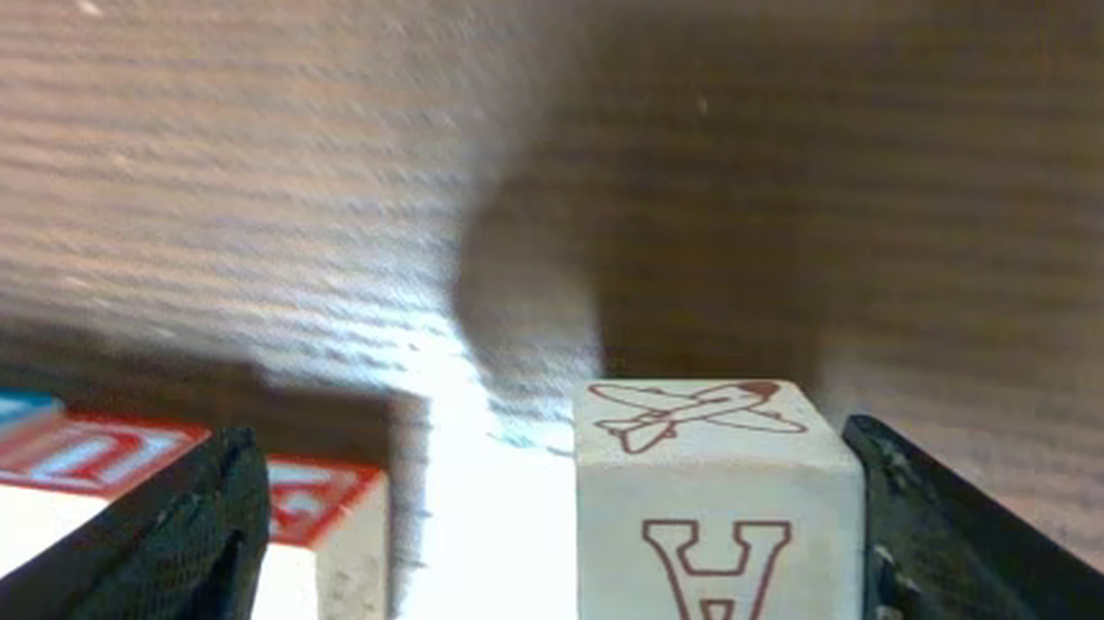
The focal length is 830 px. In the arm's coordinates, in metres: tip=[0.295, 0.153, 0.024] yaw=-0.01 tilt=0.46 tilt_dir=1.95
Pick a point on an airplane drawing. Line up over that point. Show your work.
Airplane drawing: at (723, 406)
Spot straight below the gripper: (578, 409)
Error right in the picture ≈ 0.021 m
Error up in the picture ≈ 0.007 m
Picture right, in the arm's axes = (cos(yaw), sin(yaw)) = (cos(-0.01), sin(-0.01)) = (1.000, -0.010)
Picture up, in the arm's axes = (-sin(yaw), cos(yaw)) = (0.010, 1.000)
Move = error right × picture right + error up × picture up = 0.021 × (1.000, -0.010) + 0.007 × (0.010, 1.000) = (0.021, 0.007) m
New position = tip + move = (0.295, 0.153) + (0.021, 0.007) = (0.316, 0.160) m
Length of the move = √(0.021² + 0.007²) = 0.022 m
Lined up before the move (within 0.02 m)? 0.022 ≥ 0.02, so no
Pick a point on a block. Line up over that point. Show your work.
Block: at (723, 529)
Spot straight below the gripper: (578, 409)
Error right in the picture ≈ 0.021 m
Error up in the picture ≈ 0.000 m
Picture right, in the arm's axes = (cos(yaw), sin(yaw)) = (cos(-0.01), sin(-0.01)) = (1.000, -0.010)
Picture up, in the arm's axes = (-sin(yaw), cos(yaw)) = (0.010, 1.000)
Move = error right × picture right + error up × picture up = 0.021 × (1.000, -0.010) + 0.000 × (0.010, 1.000) = (0.021, 0.000) m
New position = tip + move = (0.295, 0.153) + (0.021, 0.000) = (0.316, 0.153) m
Length of the move = √(0.021² + 0.000²) = 0.021 m
Lined up before the move (within 0.02 m)? 0.021 ≥ 0.02, so no
